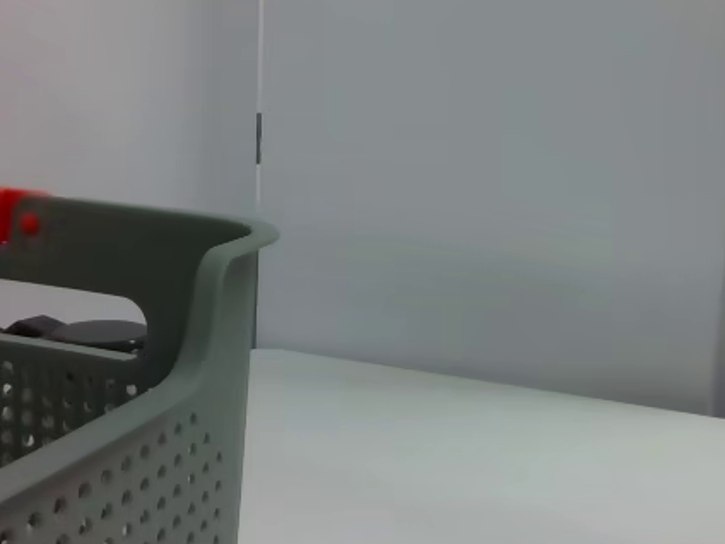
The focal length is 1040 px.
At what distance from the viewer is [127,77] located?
71.5 cm

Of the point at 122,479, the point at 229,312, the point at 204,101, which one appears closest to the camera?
the point at 122,479

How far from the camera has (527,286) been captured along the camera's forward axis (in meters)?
0.854

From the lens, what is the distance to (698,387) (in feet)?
2.728

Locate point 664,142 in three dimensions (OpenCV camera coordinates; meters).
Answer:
(0.233, -0.100, 0.805)

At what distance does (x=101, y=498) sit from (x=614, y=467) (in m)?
0.461

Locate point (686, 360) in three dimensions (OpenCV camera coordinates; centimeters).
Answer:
(25.9, 7.0, 83.0)

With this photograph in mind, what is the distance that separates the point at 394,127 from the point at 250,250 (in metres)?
0.536

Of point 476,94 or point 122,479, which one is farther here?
point 476,94

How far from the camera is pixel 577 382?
2.812 feet

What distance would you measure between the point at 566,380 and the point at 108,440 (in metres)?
0.639

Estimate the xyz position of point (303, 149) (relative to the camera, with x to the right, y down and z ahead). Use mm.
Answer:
(-50, -104, 886)

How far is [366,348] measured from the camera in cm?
90.2

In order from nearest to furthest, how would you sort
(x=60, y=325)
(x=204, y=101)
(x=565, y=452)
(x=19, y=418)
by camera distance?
(x=19, y=418), (x=60, y=325), (x=565, y=452), (x=204, y=101)

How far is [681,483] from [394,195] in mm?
342

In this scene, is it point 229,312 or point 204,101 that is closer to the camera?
point 229,312

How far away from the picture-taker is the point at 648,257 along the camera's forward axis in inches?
32.42

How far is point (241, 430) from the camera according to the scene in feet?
1.222

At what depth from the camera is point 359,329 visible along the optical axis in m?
0.901

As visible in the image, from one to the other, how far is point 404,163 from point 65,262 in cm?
47.2

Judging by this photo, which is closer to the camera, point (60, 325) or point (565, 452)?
point (60, 325)

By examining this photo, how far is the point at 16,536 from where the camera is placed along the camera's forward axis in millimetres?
246

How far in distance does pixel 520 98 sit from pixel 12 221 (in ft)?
1.613
